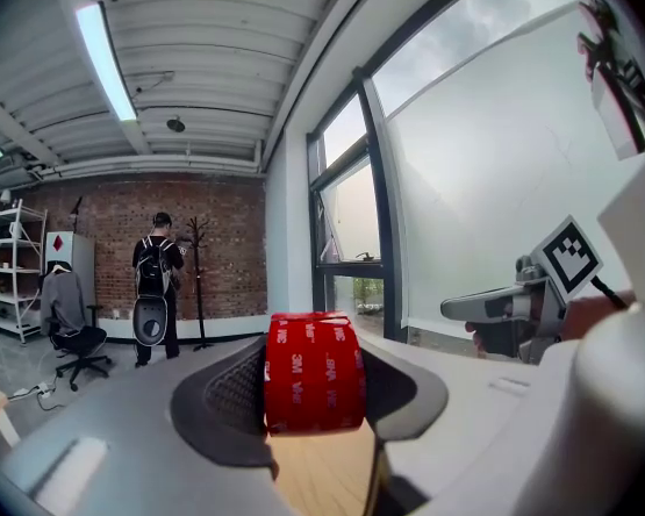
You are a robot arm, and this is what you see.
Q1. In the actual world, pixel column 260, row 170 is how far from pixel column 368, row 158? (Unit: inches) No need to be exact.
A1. They're about 73 inches apart.

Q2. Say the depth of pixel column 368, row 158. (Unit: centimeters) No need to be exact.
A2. 112 centimeters, roughly.

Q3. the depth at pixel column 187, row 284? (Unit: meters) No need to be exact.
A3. I'd estimate 2.04 meters.

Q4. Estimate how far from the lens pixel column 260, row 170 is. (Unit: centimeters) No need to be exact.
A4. 235 centimeters, roughly.

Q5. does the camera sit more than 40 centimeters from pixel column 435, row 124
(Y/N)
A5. Y

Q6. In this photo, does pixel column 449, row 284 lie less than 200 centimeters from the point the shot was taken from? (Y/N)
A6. Y

